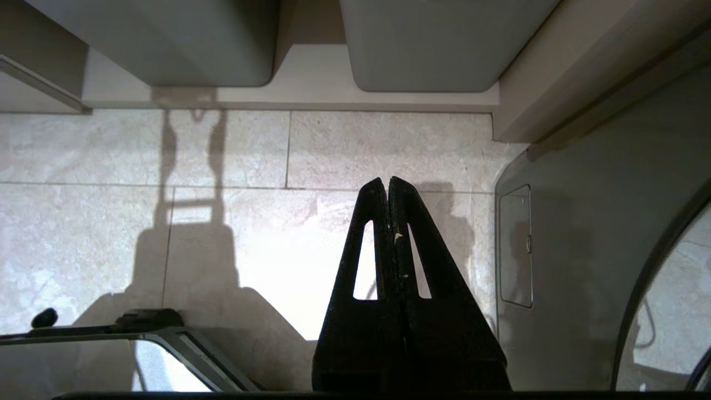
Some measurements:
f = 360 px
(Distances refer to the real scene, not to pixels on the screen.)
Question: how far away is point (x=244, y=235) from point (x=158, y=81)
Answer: Around 28.6 centimeters

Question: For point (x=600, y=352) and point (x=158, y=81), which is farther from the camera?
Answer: Point (x=158, y=81)

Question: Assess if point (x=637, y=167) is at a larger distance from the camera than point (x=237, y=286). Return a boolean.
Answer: False

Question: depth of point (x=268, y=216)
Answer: Around 60.9 centimeters

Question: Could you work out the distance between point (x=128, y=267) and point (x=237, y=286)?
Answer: Around 19.0 centimeters

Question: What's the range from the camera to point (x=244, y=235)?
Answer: Around 60.5 centimeters

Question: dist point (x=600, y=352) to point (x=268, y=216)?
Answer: Around 48.0 centimeters

